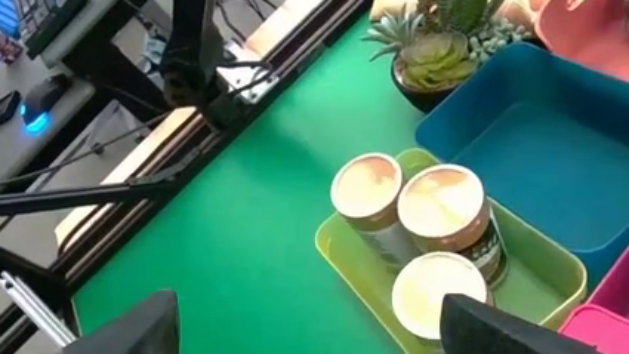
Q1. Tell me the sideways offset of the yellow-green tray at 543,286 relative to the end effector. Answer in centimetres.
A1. right: 20.1

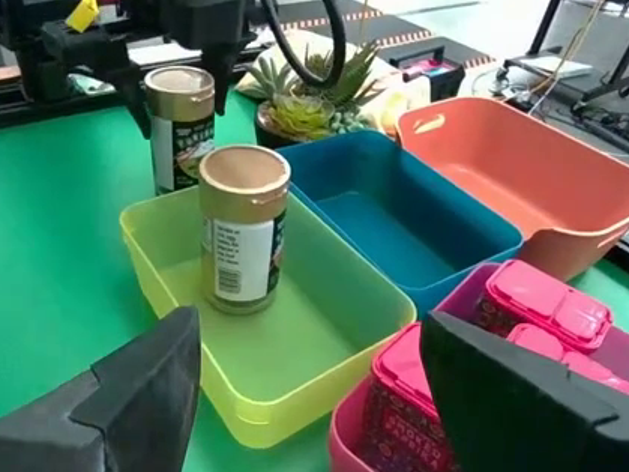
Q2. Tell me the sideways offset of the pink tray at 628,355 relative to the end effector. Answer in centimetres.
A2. right: 20.3

